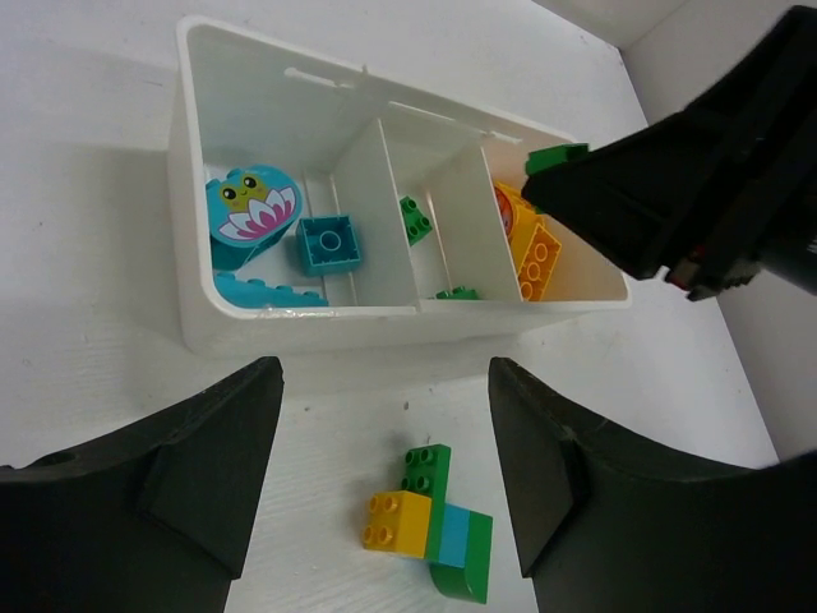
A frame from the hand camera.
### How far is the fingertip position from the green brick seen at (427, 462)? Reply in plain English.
The gap is 16 centimeters.

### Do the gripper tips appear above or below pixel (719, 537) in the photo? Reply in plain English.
In the photo, the gripper tips are above pixel (719, 537).

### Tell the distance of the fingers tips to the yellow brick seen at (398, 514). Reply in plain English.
The yellow brick seen at (398, 514) is 15 centimeters away.

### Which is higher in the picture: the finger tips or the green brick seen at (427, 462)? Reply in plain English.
The finger tips are higher in the picture.

